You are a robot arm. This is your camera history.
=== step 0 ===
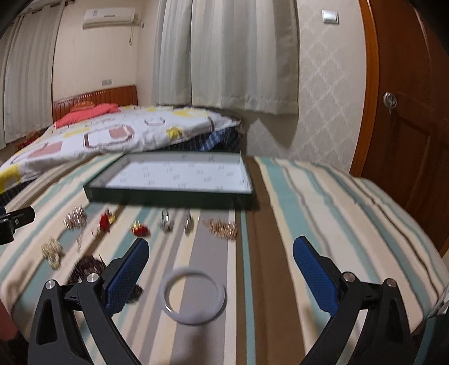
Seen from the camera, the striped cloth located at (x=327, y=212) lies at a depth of 30.1 centimeters.
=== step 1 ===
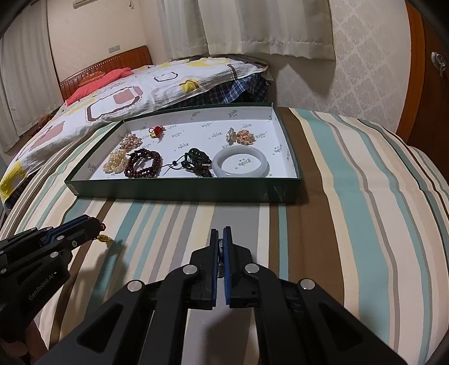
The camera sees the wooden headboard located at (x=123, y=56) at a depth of 175.8 centimeters.
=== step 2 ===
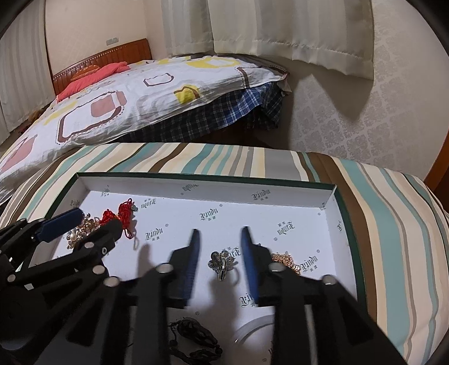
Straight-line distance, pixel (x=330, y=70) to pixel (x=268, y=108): 36.4 centimeters.
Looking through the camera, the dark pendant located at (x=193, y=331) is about 8.9 centimeters away.
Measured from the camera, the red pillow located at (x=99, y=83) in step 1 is 144.8 centimeters away.
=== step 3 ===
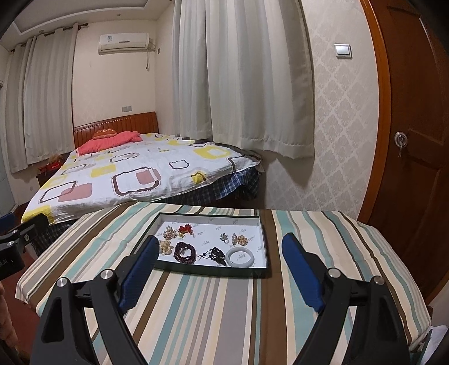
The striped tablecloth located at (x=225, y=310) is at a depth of 28.1 centimeters.
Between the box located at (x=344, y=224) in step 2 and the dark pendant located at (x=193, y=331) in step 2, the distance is 15.1 centimeters.
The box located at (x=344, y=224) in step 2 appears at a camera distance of 13.1 centimeters.
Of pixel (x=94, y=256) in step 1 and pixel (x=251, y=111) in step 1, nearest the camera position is pixel (x=94, y=256) in step 1.
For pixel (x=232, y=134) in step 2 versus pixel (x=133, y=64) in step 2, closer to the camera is pixel (x=232, y=134) in step 2.
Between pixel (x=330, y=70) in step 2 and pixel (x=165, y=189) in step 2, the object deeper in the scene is pixel (x=330, y=70) in step 2.
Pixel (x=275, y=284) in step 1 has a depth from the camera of 6.0 centimeters.
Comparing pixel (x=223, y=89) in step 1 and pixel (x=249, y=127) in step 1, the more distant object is pixel (x=223, y=89) in step 1.
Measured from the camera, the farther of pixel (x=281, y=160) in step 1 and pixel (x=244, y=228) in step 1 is pixel (x=281, y=160) in step 1.
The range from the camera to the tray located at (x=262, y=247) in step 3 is 44.0 centimeters.
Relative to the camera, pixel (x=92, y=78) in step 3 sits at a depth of 178.5 centimeters.
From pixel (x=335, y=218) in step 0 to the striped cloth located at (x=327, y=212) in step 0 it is 2.2 centimeters.
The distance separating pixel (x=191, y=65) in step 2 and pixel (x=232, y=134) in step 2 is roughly 39.7 centimeters.
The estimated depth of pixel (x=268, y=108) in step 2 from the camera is 78.9 centimeters.
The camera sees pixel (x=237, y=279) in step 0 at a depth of 18.0 centimeters.
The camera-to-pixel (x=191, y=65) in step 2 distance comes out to 67.5 centimeters.
